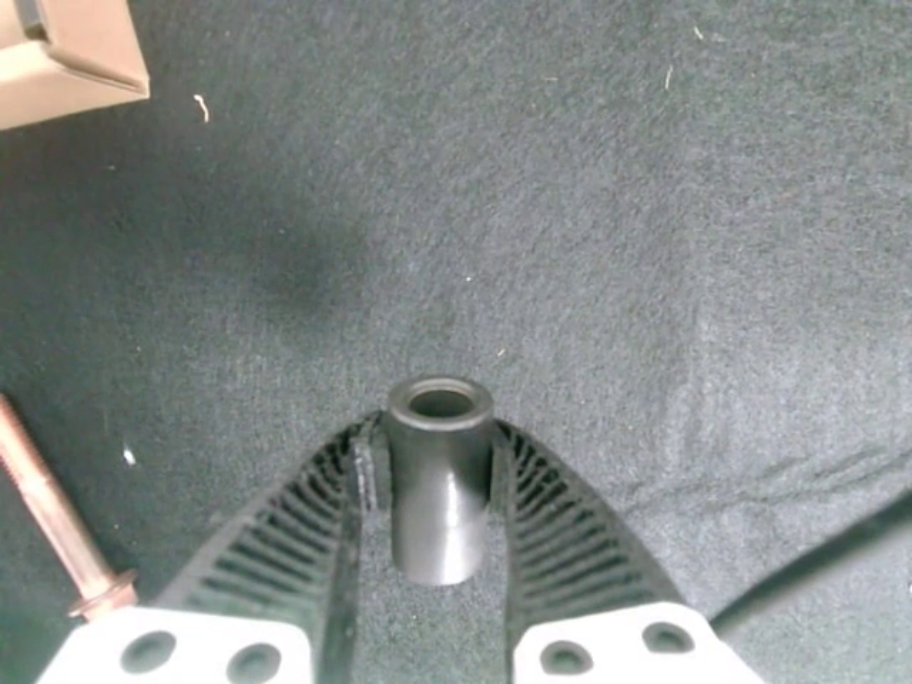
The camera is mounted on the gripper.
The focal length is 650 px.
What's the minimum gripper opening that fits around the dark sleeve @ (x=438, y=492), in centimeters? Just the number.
1.9

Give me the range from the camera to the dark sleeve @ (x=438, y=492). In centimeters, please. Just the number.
11.8

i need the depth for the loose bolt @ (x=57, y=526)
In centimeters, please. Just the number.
20.1

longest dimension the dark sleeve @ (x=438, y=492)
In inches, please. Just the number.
1.6

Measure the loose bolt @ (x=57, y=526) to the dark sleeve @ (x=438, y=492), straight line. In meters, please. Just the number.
0.148

